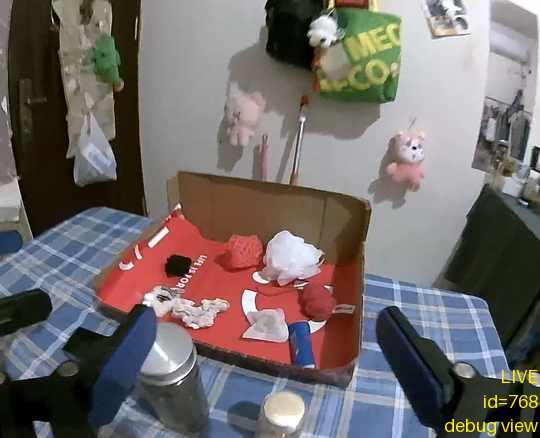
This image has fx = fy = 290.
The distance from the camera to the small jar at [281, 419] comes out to 19.8 centimetres.
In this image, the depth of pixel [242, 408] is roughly 27.1 centimetres.
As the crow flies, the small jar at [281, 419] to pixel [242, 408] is 9.4 centimetres.
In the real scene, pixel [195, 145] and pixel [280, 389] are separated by 137.8 centimetres, point to point.
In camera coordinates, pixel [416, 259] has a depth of 136.7 centimetres.
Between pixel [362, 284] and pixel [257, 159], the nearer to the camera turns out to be pixel [362, 284].
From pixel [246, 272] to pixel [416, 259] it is 119.6 centimetres.
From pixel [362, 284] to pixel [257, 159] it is 112.7 centimetres.
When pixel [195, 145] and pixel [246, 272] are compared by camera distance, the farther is pixel [195, 145].
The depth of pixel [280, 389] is 29.4 centimetres.
